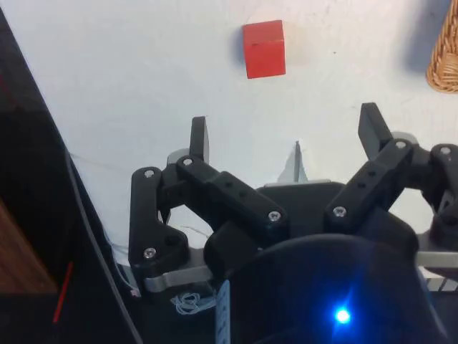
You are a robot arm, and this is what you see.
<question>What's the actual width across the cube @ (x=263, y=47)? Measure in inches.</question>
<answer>2.0</answer>
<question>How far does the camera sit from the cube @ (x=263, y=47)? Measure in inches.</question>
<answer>20.6</answer>
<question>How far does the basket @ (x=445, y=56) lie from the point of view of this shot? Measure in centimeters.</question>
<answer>53.4</answer>
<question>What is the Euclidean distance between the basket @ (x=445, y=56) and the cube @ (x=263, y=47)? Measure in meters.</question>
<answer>0.222</answer>
